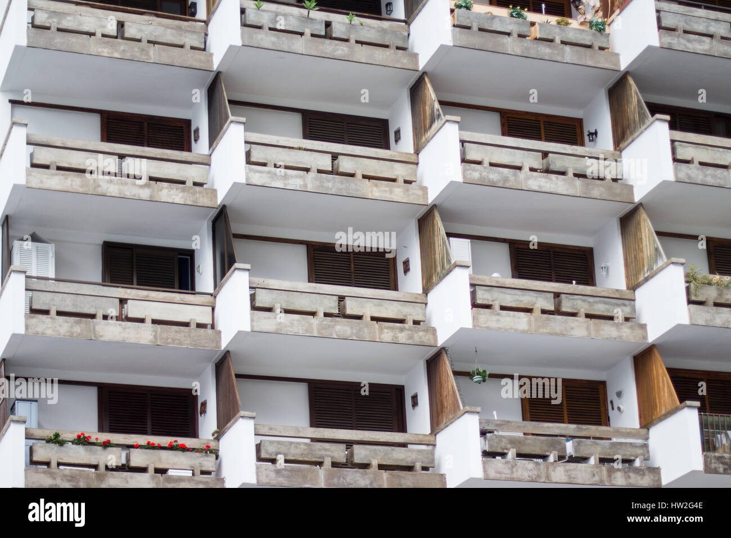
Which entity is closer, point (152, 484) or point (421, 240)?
point (152, 484)

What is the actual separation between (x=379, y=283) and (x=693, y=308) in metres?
7.66

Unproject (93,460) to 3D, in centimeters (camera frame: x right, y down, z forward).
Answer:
(-562, 395, 3089)

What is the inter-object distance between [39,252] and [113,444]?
226 inches

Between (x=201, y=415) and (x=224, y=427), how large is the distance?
5.30 feet

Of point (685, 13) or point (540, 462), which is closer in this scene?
point (540, 462)

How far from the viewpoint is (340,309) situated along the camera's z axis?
3478 cm

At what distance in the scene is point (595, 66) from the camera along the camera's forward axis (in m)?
38.6

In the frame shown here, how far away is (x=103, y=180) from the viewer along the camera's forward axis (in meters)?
34.6

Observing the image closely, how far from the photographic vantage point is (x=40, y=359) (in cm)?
3344

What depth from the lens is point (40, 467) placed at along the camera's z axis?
30.4 m

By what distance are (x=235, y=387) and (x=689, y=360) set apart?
11.7 meters

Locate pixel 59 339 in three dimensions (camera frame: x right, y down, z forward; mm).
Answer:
(-6675, 1526, 32562)

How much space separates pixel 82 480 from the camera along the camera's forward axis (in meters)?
30.3

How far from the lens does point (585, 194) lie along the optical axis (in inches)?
1452

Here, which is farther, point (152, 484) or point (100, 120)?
point (100, 120)

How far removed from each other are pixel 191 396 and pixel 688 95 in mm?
15985

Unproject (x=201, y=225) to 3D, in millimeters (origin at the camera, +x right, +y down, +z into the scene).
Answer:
(-3988, -1043, 36219)

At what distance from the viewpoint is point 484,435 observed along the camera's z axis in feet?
108

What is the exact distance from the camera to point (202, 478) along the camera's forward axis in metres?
31.5

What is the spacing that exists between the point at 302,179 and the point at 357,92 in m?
4.02
